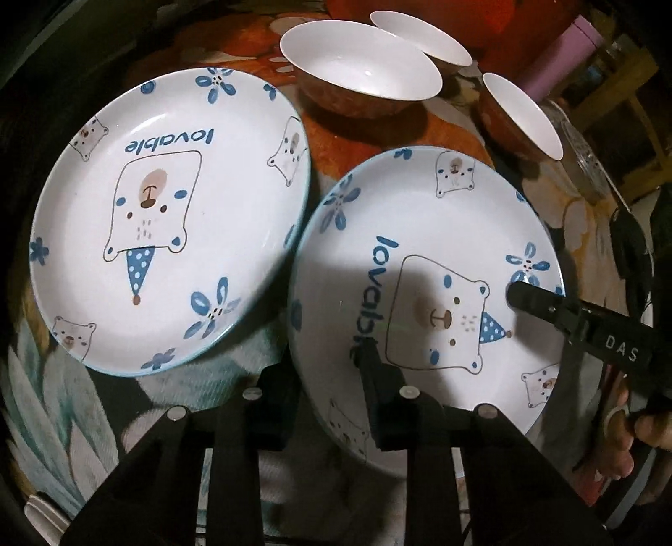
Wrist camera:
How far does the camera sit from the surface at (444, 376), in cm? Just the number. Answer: 13.4
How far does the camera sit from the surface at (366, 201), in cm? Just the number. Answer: 13.3
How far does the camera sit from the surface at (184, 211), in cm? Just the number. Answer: 12.3
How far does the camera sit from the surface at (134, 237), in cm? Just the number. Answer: 11.4
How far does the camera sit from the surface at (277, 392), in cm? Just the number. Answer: 8.1
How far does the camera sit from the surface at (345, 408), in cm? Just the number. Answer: 11.0
